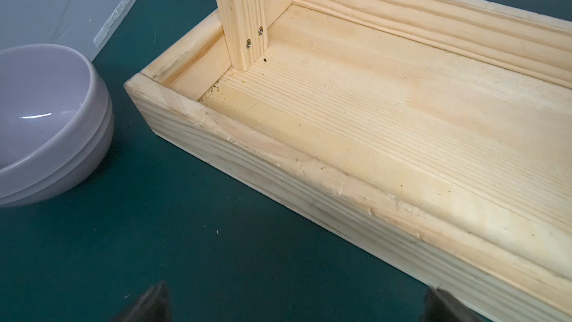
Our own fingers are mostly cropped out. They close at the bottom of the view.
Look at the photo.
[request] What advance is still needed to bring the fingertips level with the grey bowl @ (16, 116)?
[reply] roughly 141 mm
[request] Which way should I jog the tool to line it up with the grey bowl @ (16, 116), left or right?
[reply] left
